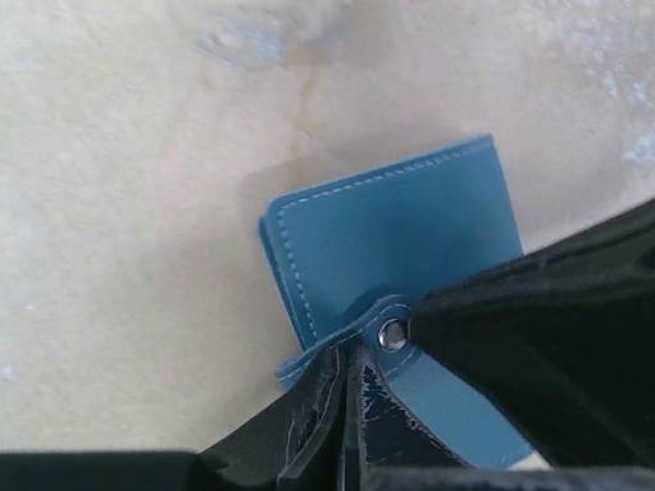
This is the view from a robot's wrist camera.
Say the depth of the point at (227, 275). Approximately 153 millimetres.
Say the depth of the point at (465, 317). Approximately 122 millimetres.
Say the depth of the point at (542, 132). Approximately 182 millimetres.
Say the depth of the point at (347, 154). Approximately 161 millimetres.
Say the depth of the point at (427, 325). Approximately 136 millimetres.
